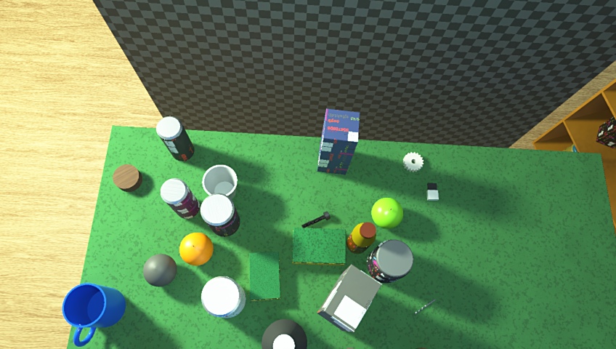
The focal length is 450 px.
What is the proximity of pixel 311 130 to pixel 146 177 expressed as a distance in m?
0.649

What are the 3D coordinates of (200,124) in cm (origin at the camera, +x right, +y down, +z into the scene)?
(-36.6, -16.9, 151.9)

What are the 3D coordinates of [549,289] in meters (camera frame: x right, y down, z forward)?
(0.526, 0.251, 0.975)

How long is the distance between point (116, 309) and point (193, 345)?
0.550ft

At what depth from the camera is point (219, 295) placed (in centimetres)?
83.7

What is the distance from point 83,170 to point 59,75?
0.473 metres

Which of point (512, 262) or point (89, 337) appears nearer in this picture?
point (89, 337)

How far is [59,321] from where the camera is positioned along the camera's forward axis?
1.647m

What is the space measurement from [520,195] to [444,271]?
0.858 feet

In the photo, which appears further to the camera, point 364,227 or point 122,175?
point 122,175

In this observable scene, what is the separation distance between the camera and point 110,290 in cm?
87.9

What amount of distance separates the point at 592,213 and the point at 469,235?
30.0cm

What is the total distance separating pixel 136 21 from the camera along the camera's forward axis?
1009 mm

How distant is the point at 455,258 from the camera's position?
98.9 cm

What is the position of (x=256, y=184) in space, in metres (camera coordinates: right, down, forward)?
(-0.119, 0.022, 1.025)

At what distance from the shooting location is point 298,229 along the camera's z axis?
3.158 ft

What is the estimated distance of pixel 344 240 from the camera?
95.9 cm

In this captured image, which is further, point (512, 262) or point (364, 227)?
point (512, 262)

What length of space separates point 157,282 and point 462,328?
63.5 centimetres

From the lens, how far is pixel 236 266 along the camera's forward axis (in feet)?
3.162

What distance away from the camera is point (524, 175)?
105.9 cm
